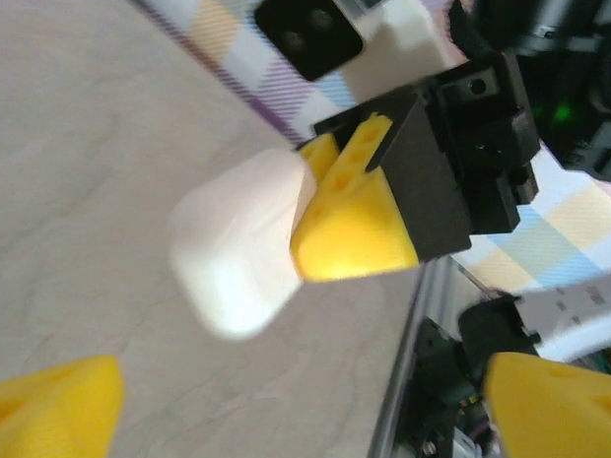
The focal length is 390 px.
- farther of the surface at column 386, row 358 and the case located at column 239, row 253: The surface at column 386, row 358
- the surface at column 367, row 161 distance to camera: 12.4 centimetres
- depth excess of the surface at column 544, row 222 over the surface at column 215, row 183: 54.5 centimetres
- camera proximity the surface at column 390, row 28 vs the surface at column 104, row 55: The surface at column 390, row 28
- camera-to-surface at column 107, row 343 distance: 30.4 centimetres
